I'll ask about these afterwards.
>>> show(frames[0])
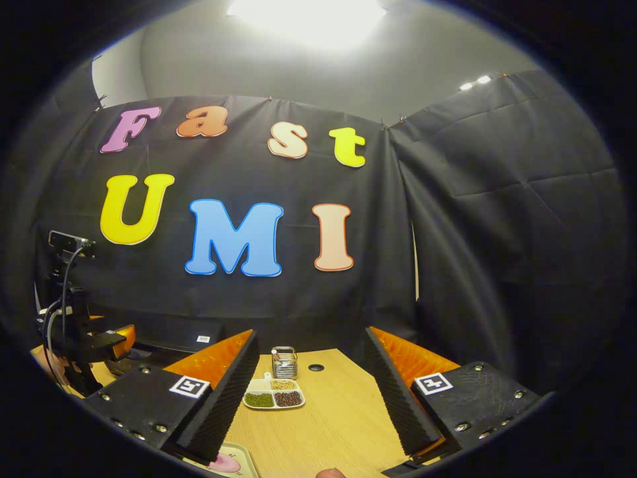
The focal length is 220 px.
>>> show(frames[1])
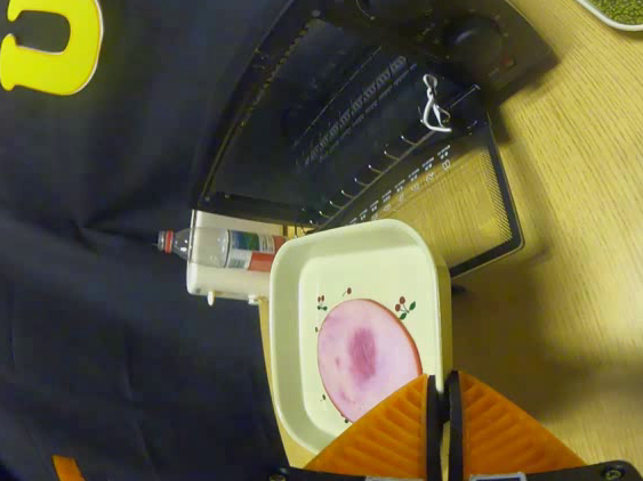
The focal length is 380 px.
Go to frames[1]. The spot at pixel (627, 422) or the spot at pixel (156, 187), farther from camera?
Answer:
spot at pixel (156, 187)
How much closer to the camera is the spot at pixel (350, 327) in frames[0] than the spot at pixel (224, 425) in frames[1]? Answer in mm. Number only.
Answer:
268
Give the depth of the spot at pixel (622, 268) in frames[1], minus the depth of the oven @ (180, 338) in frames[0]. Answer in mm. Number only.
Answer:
-217
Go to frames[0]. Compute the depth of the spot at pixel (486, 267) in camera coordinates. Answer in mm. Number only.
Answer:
619
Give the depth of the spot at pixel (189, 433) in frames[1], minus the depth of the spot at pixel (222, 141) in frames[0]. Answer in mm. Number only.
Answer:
264
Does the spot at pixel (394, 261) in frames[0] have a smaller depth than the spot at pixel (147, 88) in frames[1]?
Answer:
no
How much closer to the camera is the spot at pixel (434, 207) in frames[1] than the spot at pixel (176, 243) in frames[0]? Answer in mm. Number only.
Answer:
367
